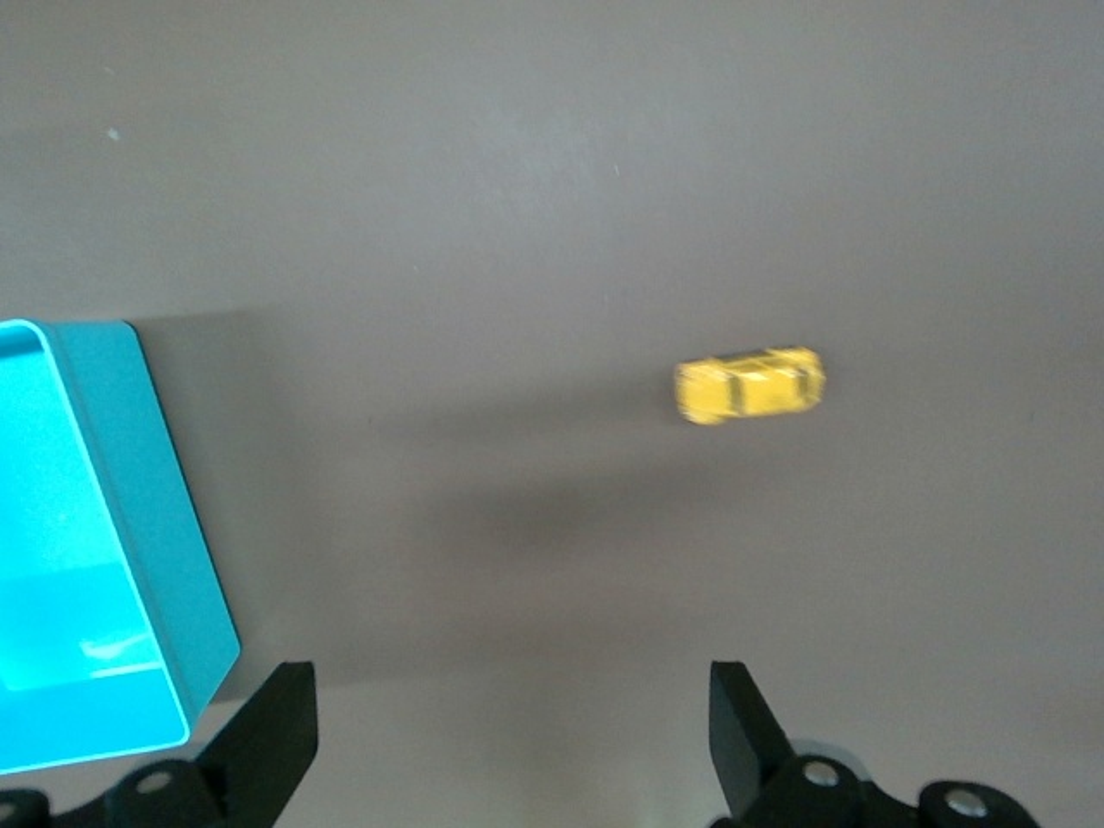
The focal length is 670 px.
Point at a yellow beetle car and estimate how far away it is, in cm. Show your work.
Location: (777, 380)
Opposite edges: (676, 396), (823, 374)
Size in pixels = √((823 − 676)² + (396 − 374)²) = 149 px
Actual size ≈ 10.8 cm
Distance from the camera = focal length × actual size / size in pixels = 670 × 10.8 / 149 = 48.6 cm
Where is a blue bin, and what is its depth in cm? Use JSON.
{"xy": [121, 647], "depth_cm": 59.6}
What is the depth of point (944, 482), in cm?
53.5
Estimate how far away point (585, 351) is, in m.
0.52
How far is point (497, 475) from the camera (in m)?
0.54
